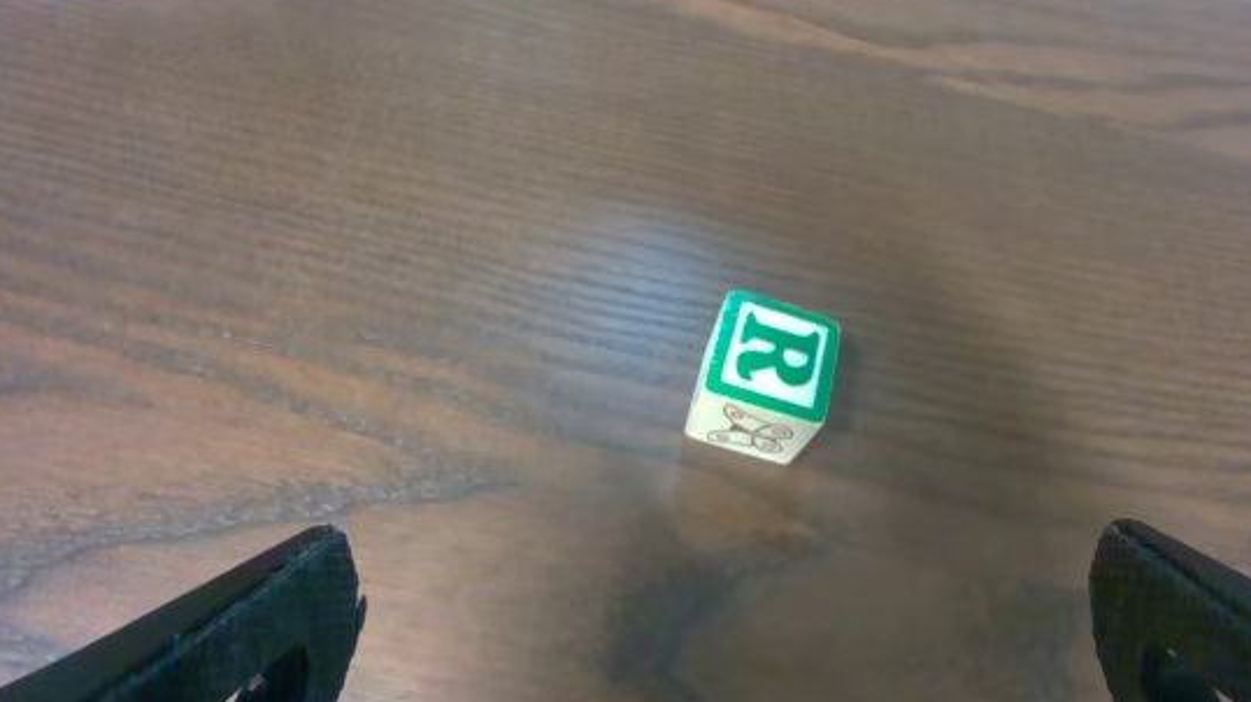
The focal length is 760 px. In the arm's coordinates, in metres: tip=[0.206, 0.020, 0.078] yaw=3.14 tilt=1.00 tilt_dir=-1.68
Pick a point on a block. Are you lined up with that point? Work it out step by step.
Block: pixel (761, 394)
Spot straight below the gripper: (644, 667)
Gap right in the picture ≈ 0.022 m
Gap up in the picture ≈ 0.056 m
Picture right, in the arm's axes = (cos(yaw), sin(yaw)) = (cos(3.14), sin(3.14)) = (-1.000, 0.002)
Picture up, in the arm's axes = (-sin(yaw), cos(yaw)) = (-0.002, -1.000)
Move = gap right · picture right + gap up · picture up = 0.022 · (-1.000, 0.002) + 0.056 · (-0.002, -1.000) = (-0.022, -0.056) m
Target = tip + move = (0.206, 0.020) + (-0.022, -0.056) = (0.184, -0.036) m
Distance to move = √((-0.022)² + (-0.056)²) = 0.060 m
Lined up (within 0.02 m)? 0.060 ≥ 0.02, so no
